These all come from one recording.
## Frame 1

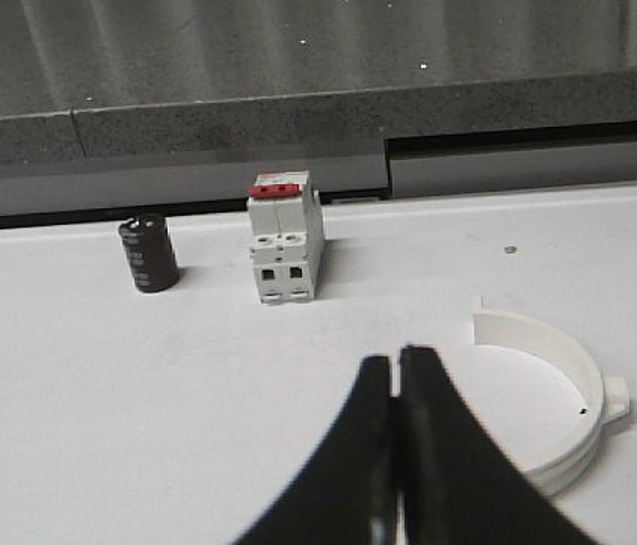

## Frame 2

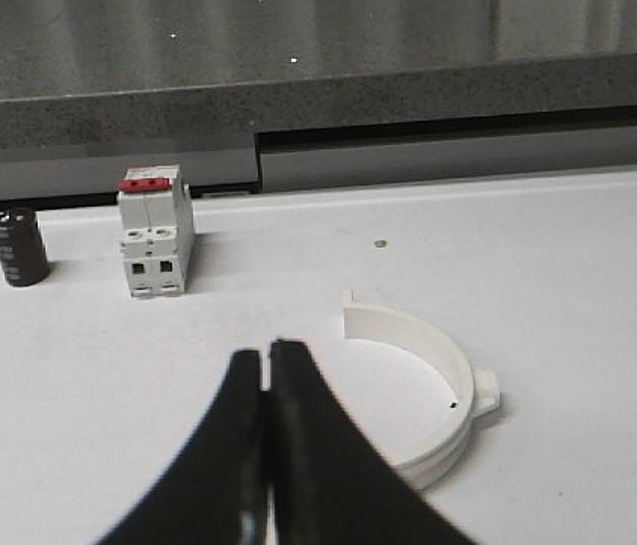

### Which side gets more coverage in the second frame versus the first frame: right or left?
right

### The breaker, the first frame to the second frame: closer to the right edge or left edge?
left edge

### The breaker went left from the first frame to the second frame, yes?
yes

